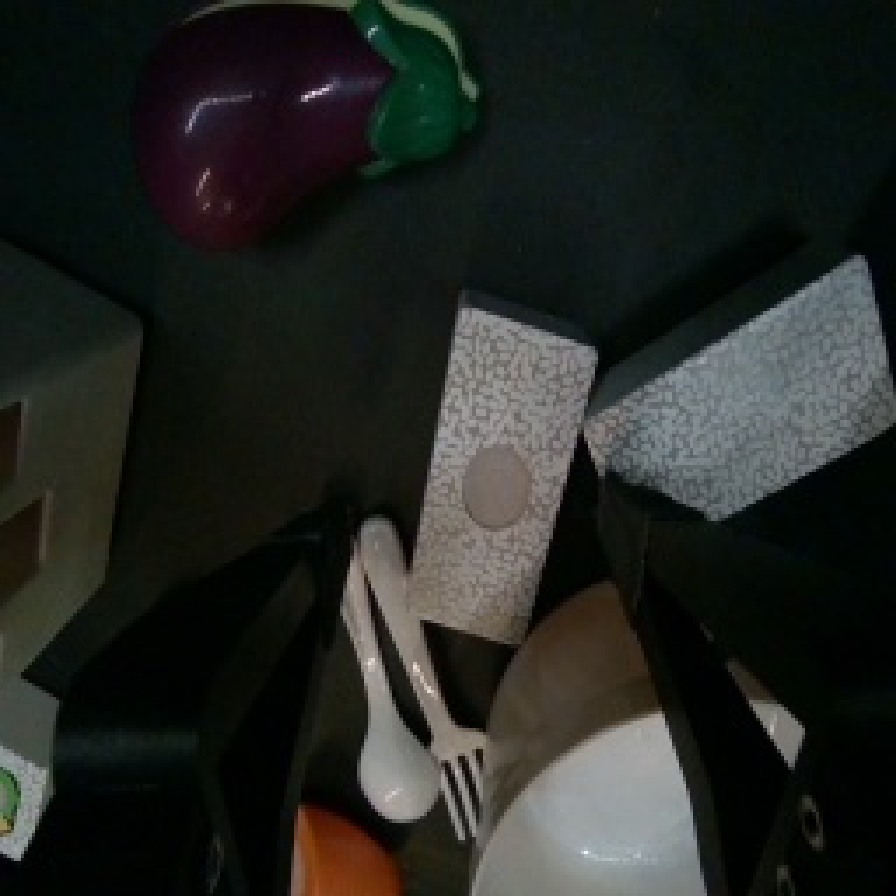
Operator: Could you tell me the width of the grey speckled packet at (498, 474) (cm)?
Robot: approx. 4 centimetres
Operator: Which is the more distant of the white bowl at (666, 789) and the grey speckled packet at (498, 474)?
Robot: the white bowl
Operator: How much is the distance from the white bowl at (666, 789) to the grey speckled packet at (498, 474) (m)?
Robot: approx. 0.11 metres
